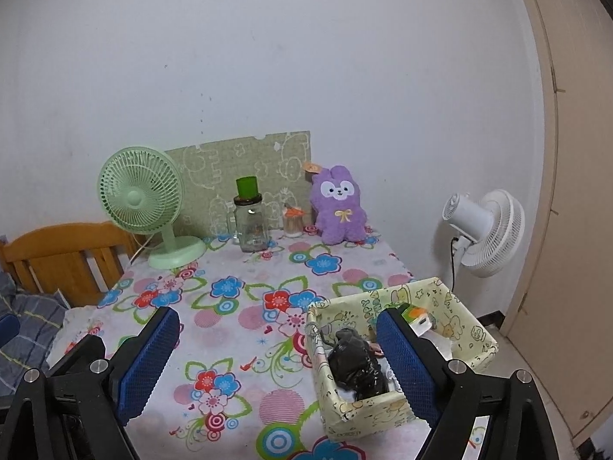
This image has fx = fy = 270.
If one person said the white fan is left of the purple plush bunny and another said the purple plush bunny is left of the white fan, which claim would be wrong, the first claim or the second claim?
a) the second claim b) the first claim
Answer: b
In the picture, if the white fan slid a little to the left, would the sideways gap between the white fan and the purple plush bunny widen?
a) yes b) no
Answer: b
